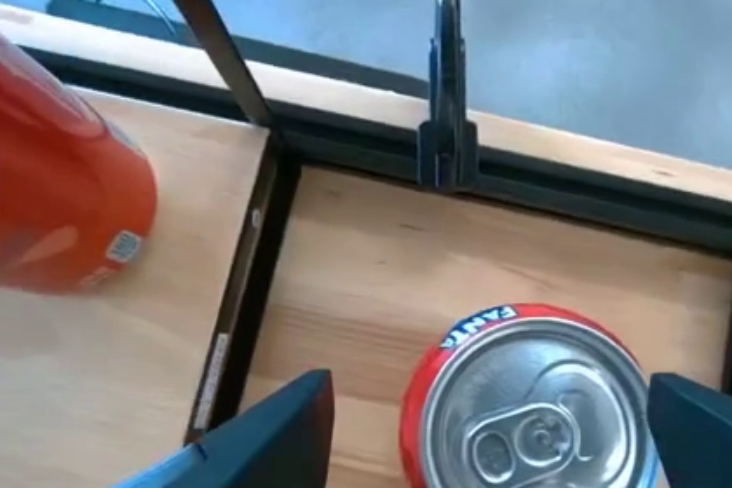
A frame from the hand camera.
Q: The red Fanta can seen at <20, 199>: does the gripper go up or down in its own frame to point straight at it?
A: It's up in the gripper's frame.
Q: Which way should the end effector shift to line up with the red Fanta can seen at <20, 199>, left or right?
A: Confirmed: left.
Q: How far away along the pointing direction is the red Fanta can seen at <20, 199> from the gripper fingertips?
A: Something like 4.7 cm.
